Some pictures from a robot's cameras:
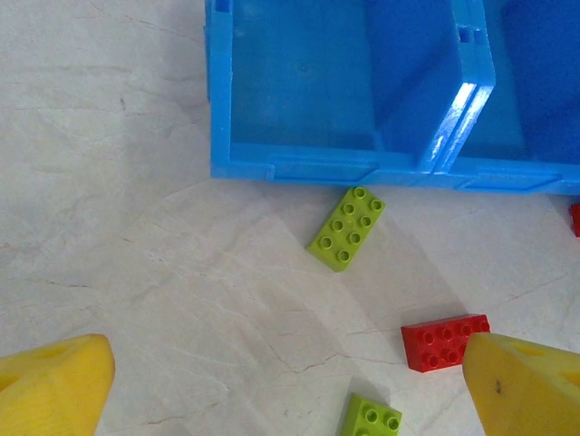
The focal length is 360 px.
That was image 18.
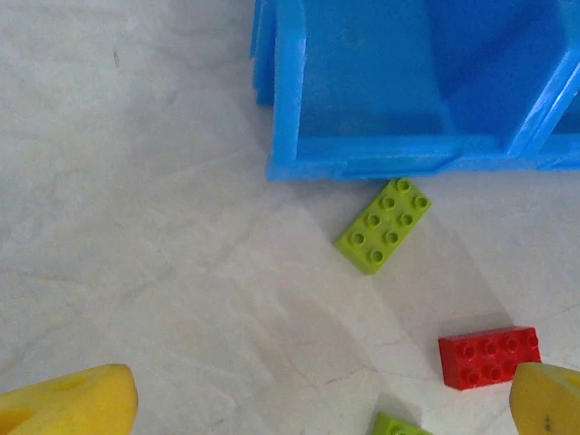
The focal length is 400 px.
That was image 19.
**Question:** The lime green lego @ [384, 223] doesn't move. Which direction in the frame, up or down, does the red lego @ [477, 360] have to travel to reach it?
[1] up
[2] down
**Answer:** 1

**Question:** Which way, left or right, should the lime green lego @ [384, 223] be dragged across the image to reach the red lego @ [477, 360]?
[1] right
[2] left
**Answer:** 1

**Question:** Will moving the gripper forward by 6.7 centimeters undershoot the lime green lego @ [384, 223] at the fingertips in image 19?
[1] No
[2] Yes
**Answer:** 2

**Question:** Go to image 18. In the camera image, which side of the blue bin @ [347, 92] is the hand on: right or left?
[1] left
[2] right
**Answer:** 1

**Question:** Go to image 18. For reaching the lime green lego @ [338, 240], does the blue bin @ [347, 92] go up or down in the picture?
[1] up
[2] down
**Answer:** 2

